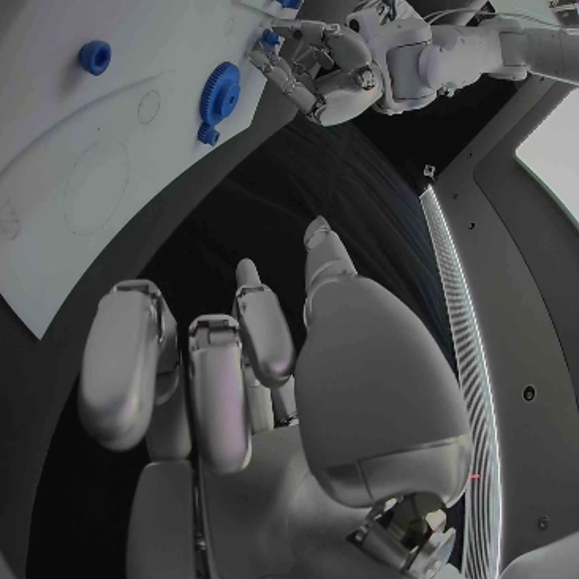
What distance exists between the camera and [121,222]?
16.5cm

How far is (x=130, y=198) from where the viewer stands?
0.164 meters

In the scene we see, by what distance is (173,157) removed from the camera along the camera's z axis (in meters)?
0.199

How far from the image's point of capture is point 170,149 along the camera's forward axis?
187 millimetres

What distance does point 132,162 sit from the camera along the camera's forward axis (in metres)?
0.145

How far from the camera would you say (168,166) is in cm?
19.9

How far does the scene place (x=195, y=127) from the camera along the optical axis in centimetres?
20.5

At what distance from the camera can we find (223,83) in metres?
0.184

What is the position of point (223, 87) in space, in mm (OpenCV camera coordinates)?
(-74, -174, 187)

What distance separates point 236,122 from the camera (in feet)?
0.948
